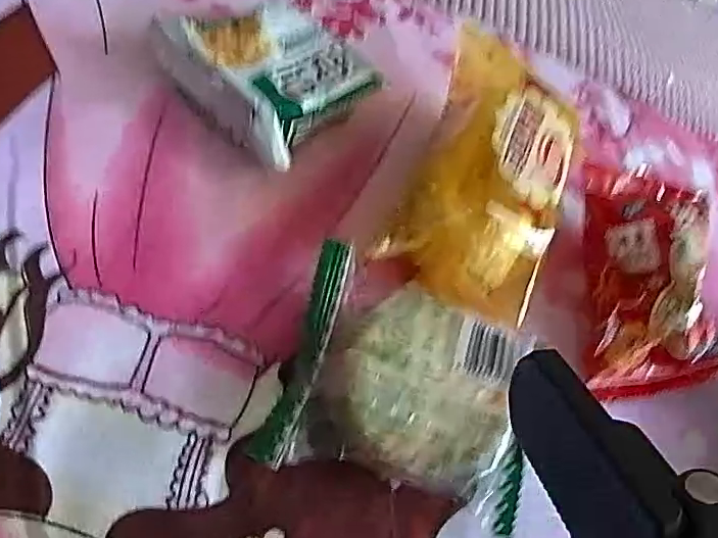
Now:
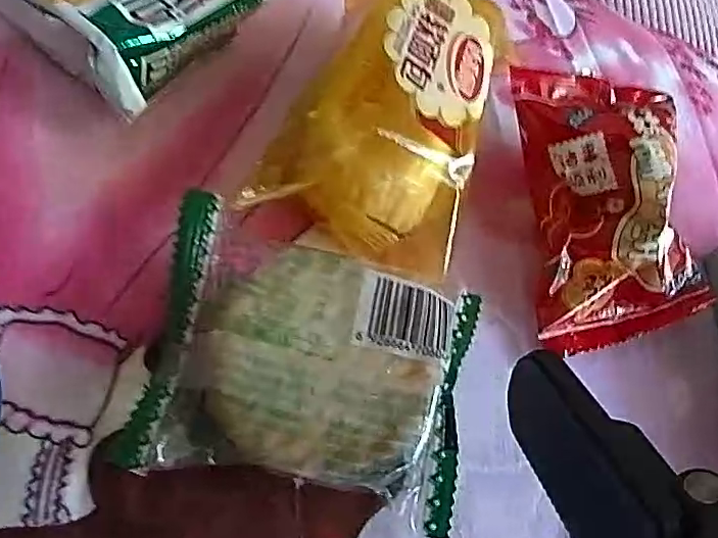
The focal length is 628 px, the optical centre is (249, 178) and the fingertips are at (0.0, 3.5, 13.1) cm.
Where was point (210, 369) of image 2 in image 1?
[345, 380]
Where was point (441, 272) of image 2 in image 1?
[516, 324]
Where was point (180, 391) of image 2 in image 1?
[312, 400]
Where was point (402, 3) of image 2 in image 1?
[507, 102]
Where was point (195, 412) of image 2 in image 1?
[317, 420]
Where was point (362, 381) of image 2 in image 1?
[459, 401]
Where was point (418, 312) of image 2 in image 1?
[502, 353]
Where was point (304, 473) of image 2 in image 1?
[412, 470]
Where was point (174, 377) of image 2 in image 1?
[307, 388]
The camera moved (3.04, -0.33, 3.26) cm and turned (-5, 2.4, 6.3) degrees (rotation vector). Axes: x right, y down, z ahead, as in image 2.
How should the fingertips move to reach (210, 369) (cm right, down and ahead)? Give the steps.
In image 1: (345, 380)
Lens distortion: small
Corrected for the turn = (345, 380) rotated by (5, -2.4, -6.3) degrees = (334, 310)
Disparity in x = 334 − 210 = 124 px
Pixels from centre = 334 − 249 = 85 px
Depth = (focal length × move right − pixels from centre × move ahead) ÷ disparity = (628 × 3.04 − 85 × 3.26) ÷ 124 = (1909.12 − 277.1) ÷ 124 = 1632.02 ÷ 124 = 13.2 cm
Right of the camera = (x − centre x) × depth ÷ focal length = (210 − 249) × 13.2 ÷ 628 = -0.8 cm
Down from the camera = (y − centre y) × depth ÷ focal length = (369 − 178) × 13.2 ÷ 628 = 4.0 cm
Offset = (right, down, depth) − fingertips = (-0.8, 4.0, 13.2) − (0.0, 3.5, 13.1) = (-0.8, 0.5, 0.1) cm
Between the fingers? yes
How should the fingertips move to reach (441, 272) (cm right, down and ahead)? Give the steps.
In image 1: (516, 324)
Lens distortion: too large to triangulate
Estimated depth ≈ 14.8 cm
Right of the camera ≈ 4.7 cm
Down from the camera ≈ 2.3 cm
Offset = (right, down, depth) − fingertips = (4.7, 2.3, 14.8) − (0.0, 3.5, 13.1) = (4.7, -1.2, 1.7) cm
Between the fingers? no
